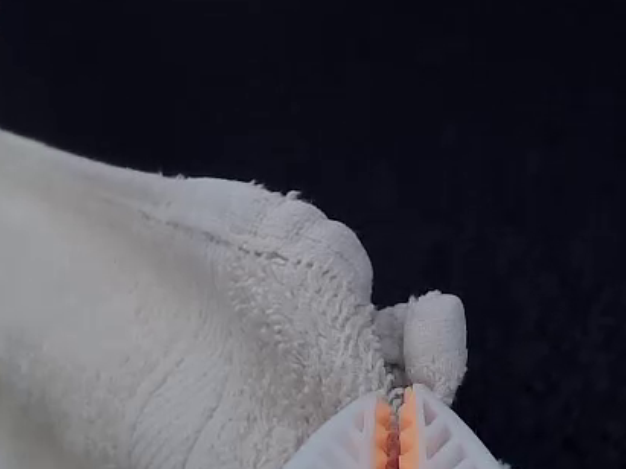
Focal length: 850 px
What is the distance between the camera and the surface at <524, 466>? -> Roughly 21.8 centimeters.
what is distance of the surface at <603, 207> to the camera -> Close to 25.9 centimeters.
The surface at <402, 72> or the surface at <139, 46>: which one is nearer the camera? -> The surface at <402, 72>, by the look of it.
